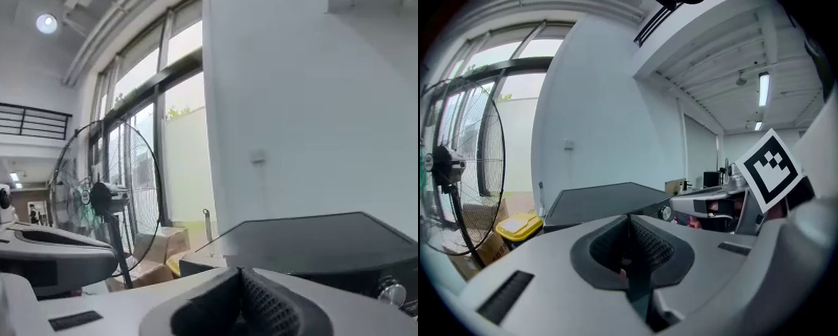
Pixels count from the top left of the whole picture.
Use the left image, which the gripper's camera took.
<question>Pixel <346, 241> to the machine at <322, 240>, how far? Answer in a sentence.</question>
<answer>Pixel <346, 241> and the machine at <322, 240> sit about 7.2 cm from each other.</answer>
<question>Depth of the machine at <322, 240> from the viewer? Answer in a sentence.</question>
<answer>The machine at <322, 240> has a depth from the camera of 35.3 cm.</answer>
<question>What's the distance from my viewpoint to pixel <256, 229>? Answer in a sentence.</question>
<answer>The photo places pixel <256, 229> at a depth of 63.3 cm.</answer>
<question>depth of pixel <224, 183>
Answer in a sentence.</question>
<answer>In camera coordinates, pixel <224, 183> has a depth of 123.4 cm.</answer>
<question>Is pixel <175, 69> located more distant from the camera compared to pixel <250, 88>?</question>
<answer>yes</answer>
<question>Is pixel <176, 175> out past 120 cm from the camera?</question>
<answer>yes</answer>
